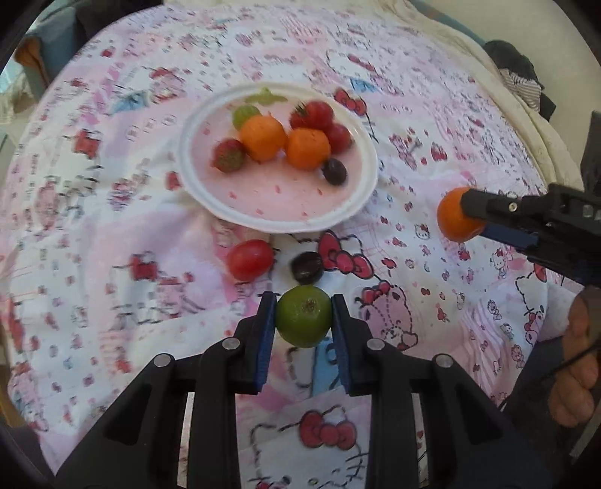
- the dark fruit @ column 307, row 265 depth value: 17.2 cm
- estimated depth of the plate: 20.4 cm
- the cherry tomato @ column 249, row 258 aperture needed: 3.5 cm
